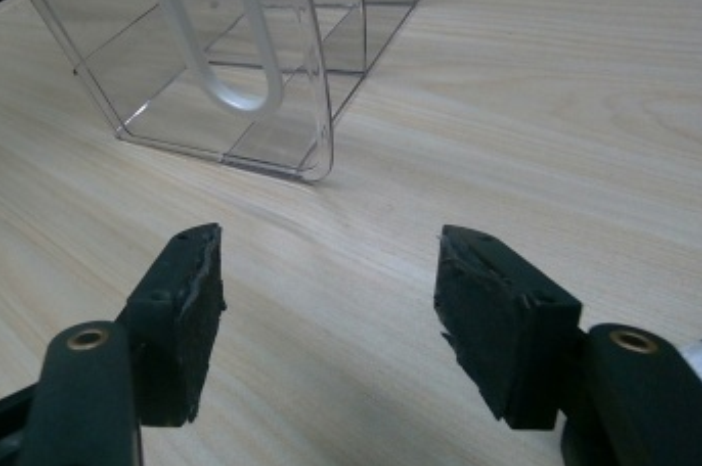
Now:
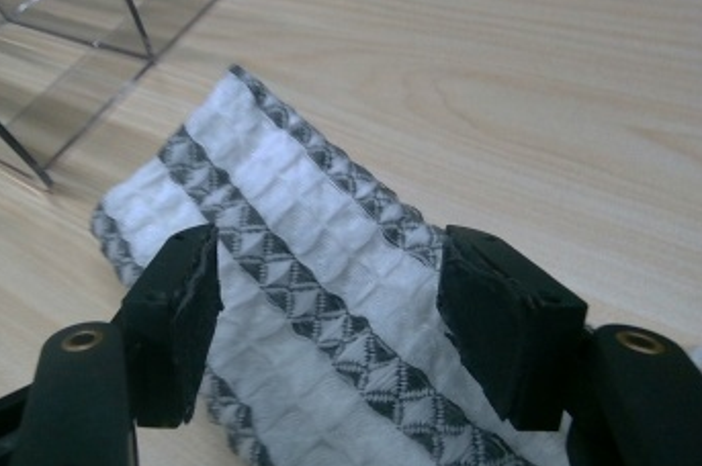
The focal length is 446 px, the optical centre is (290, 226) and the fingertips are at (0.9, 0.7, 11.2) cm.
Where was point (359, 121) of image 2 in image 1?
[566, 138]
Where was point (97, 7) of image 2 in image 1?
[277, 46]
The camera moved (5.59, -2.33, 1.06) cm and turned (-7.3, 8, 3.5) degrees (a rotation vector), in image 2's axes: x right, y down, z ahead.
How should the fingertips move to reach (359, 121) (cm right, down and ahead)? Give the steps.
In image 1: (566, 138)
Lens distortion: small
Without the rotation = (566, 138) rotated by (7.3, -8, -3.5) degrees = (487, 71)
Shift in x = 487 − 359 = 128 px
Pixels from centre = 487 − 290 = 197 px
Depth = (focal length × move right − pixels from centre × move ahead) / shift = (446 × 5.59 − 197 × 1.06) / 128 = (2493.14 − 208.82) / 128 = 2284.32 / 128 = 17.8 cm
Right of the camera = (x − centre x) × depth / focal length = (359 − 290) × 17.8 / 446 = 2.8 cm
Down from the camera = (y − centre y) × depth / focal length = (121 − 226) × 17.8 / 446 = -4.2 cm
From the fingertips = (right, down, depth) − fingertips = (2.8, -4.2, 17.8) − (0.9, 0.7, 11.2) = (1.9, -4.9, 6.6) cm
Between the fingers? no
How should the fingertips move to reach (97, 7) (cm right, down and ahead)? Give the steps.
In image 1: (277, 46)
Lens distortion: small
Without the rotation = (277, 46) rotated by (7.3, -8, -3.5) degrees = (197, -25)
Shift in x = 197 − 97 = 100 px
Pixels from centre = 197 − 290 = -93 px
Depth = (focal length × move right − pixels from centre × move ahead) / shift = (446 × 5.59 − (-93) × 1.06) / 100 = (2493.14 − (-98.58)) / 100 = 2591.72 / 100 = 25.9 cm
Right of the camera ≈ -11.3 cm
Down from the camera ≈ -12.9 cm
From the fingertips = (right, down, depth) − fingertips = (-11.3, -12.9, 25.9) − (0.9, 0.7, 11.2) = (-12.2, -13.6, 14.7) cm
Between the fingers? no
